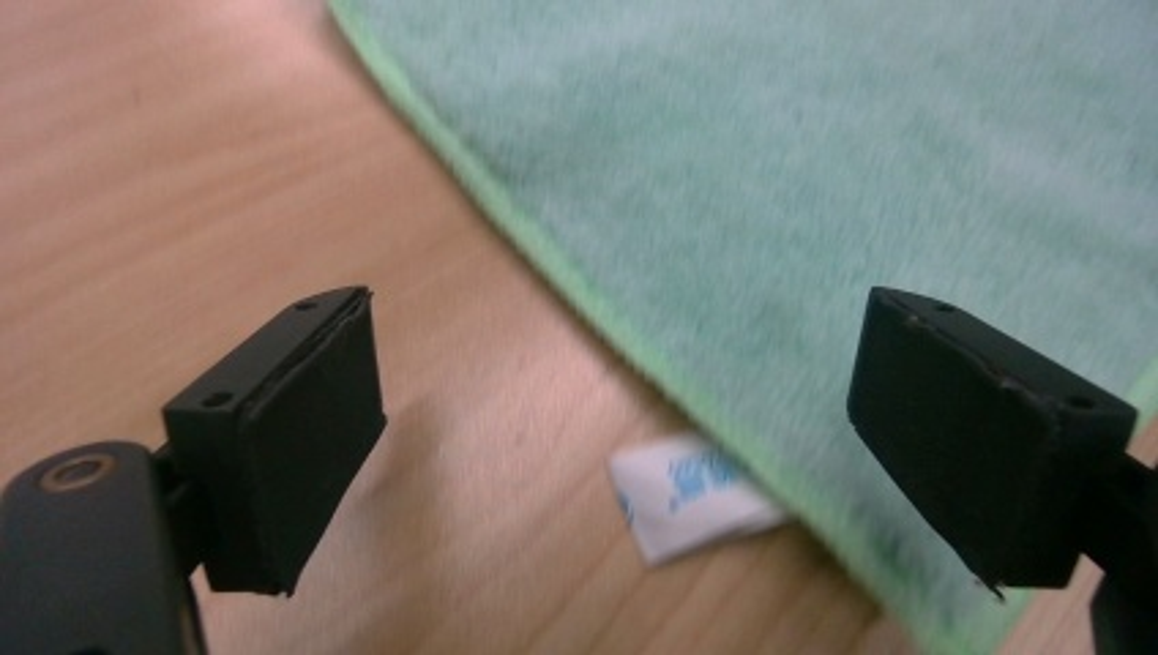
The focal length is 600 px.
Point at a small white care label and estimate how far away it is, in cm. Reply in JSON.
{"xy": [692, 503], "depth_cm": 11.3}
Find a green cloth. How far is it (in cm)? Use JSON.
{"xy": [738, 159], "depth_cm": 15.0}
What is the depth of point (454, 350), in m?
0.124
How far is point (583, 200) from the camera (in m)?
0.142
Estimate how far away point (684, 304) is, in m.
0.131
